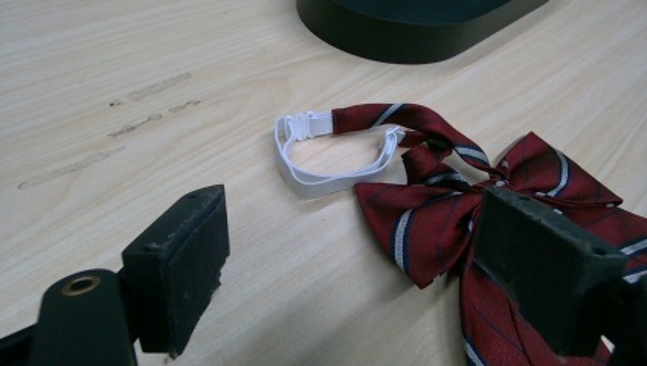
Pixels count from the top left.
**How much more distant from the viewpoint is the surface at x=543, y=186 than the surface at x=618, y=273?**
It's 0.109 m deeper.

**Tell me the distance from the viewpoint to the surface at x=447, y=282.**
The camera is 0.143 m from the surface at x=447, y=282.

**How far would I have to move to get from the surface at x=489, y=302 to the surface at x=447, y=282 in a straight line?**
They're about 0.018 m apart.

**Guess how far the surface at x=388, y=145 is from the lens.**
It's 0.178 m away.

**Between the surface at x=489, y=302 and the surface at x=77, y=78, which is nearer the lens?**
The surface at x=489, y=302 is the nearer one.

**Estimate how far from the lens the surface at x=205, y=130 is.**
0.183 m or so.

